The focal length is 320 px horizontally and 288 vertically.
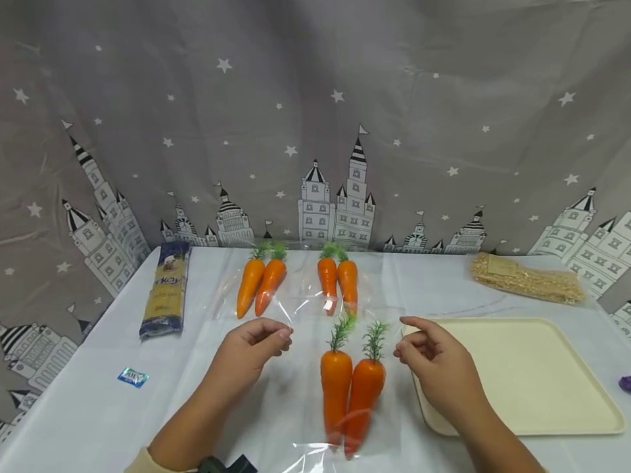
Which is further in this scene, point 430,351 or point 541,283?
point 541,283

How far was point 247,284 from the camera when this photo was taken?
665 mm

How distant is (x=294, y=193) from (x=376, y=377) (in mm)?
475

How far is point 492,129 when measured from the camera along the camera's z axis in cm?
54.0

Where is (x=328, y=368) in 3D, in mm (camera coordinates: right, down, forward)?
(18, 198, 428)

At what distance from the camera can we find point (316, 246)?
85.4 centimetres

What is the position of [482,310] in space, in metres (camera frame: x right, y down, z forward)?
(0.343, 0.169, 0.643)

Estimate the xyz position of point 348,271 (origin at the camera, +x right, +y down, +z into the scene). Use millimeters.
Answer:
(72, 86, 692)

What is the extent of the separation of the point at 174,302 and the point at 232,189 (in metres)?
0.29

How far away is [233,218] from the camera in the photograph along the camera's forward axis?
76.7 centimetres

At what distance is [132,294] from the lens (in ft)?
2.20

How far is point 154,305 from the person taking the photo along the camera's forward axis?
1.997 ft

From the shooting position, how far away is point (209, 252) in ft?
2.58

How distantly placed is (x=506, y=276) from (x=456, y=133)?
36.1cm

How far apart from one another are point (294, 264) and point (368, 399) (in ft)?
1.22

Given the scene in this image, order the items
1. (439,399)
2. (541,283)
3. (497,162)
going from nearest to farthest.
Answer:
(439,399) → (497,162) → (541,283)

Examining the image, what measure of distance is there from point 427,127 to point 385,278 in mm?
356

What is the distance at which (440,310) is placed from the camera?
641 mm

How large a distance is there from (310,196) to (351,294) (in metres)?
0.27

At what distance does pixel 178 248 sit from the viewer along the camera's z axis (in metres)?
0.75

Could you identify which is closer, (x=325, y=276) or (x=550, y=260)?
(x=325, y=276)

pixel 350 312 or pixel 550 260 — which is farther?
pixel 550 260

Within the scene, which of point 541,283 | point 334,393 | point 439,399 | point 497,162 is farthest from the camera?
point 541,283
